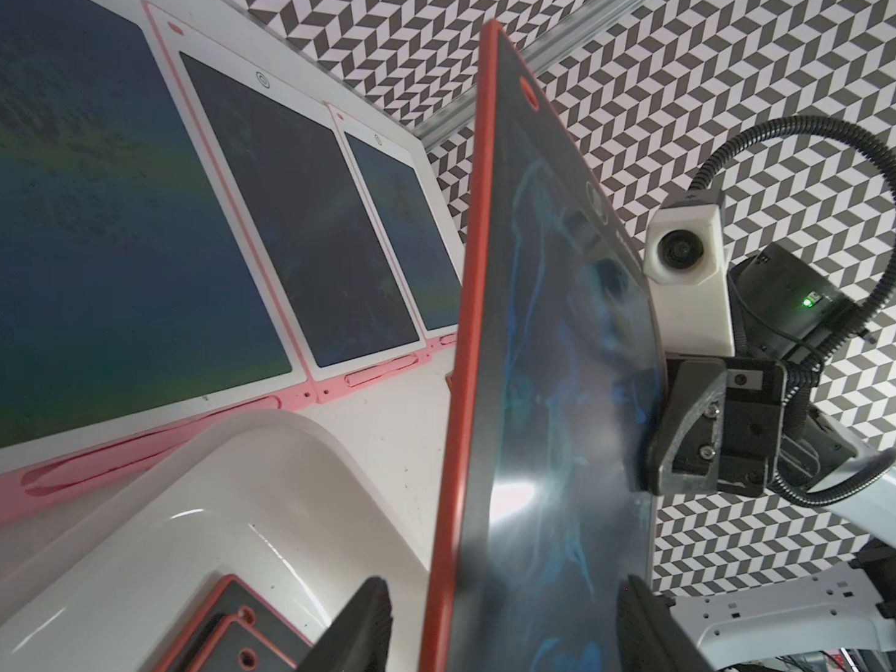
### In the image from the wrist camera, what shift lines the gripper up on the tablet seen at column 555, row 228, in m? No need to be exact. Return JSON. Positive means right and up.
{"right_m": 0.02, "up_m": 0.07}

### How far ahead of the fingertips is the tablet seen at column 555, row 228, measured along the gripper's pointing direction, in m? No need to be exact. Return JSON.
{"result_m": 0.07}

